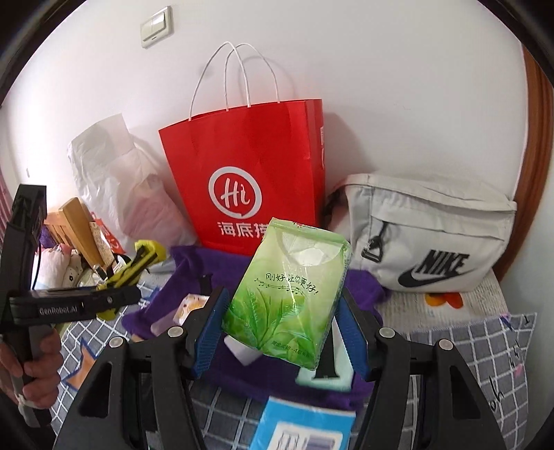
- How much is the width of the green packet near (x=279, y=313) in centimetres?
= 4.8
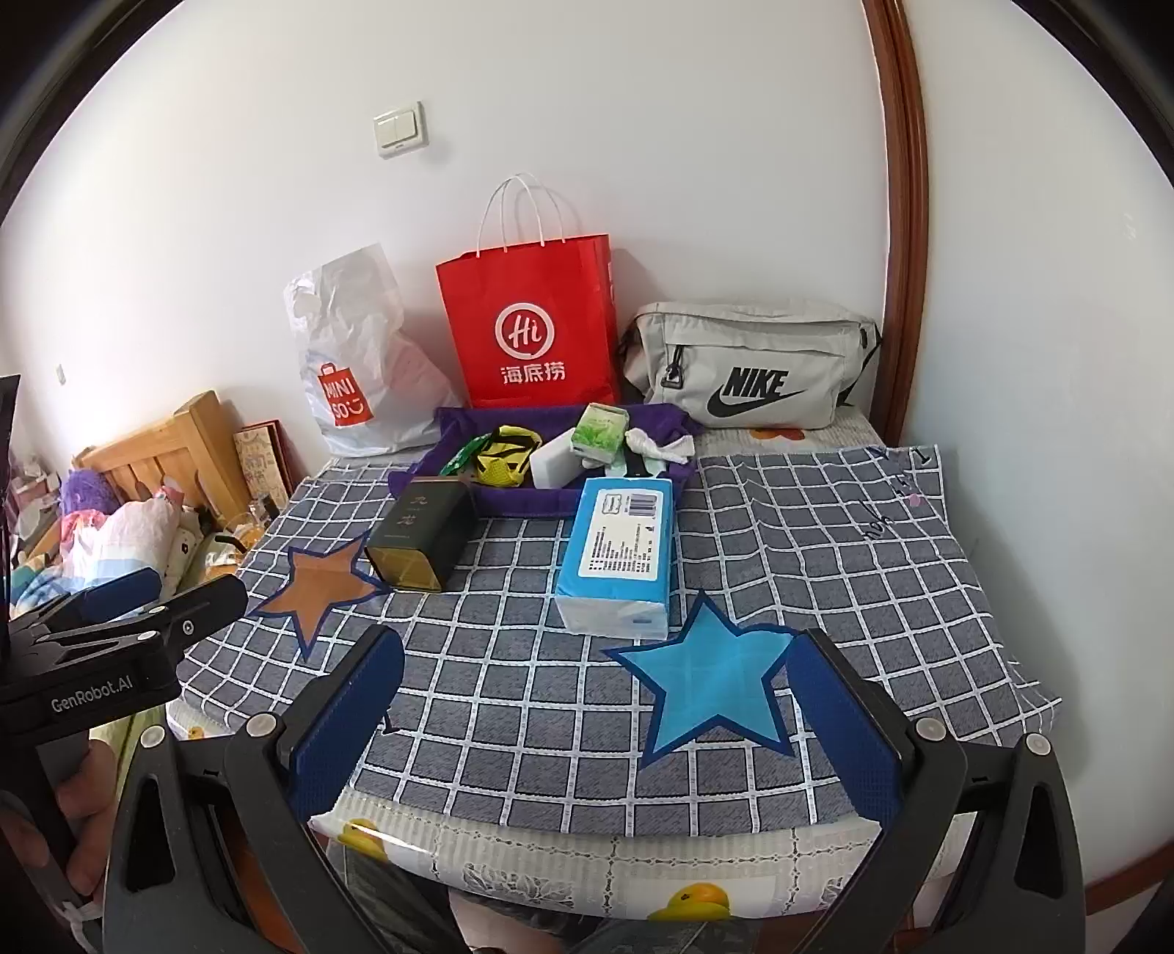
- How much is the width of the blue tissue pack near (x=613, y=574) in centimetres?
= 9.0
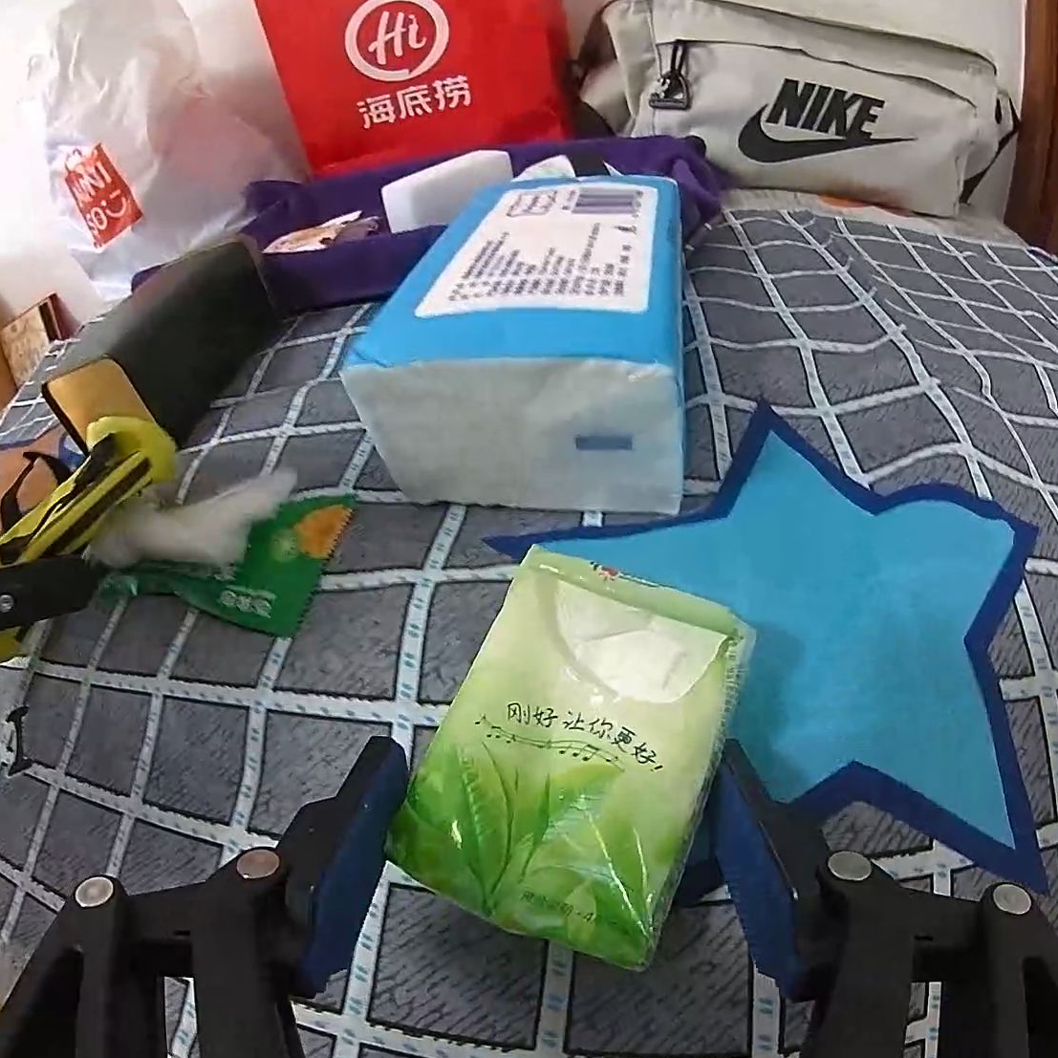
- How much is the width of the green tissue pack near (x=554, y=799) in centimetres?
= 5.0
